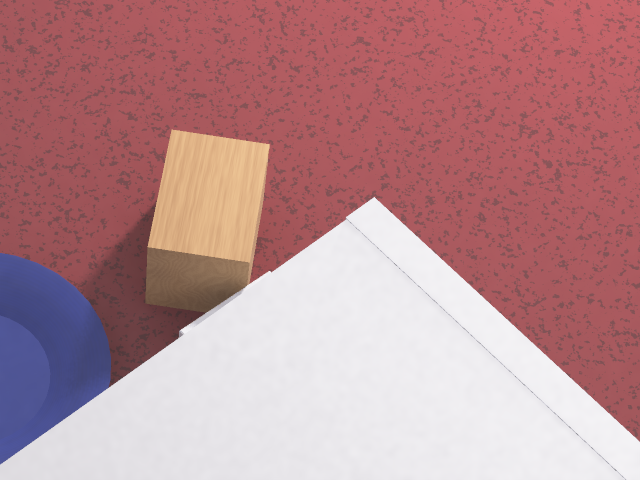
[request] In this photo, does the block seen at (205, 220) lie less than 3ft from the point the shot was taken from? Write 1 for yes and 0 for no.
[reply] 0
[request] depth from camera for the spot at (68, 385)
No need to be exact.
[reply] 4ft
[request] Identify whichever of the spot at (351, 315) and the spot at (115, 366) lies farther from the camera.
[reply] the spot at (115, 366)
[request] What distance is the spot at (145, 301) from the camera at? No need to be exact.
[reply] 4ft
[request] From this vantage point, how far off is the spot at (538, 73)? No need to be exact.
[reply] 4ft
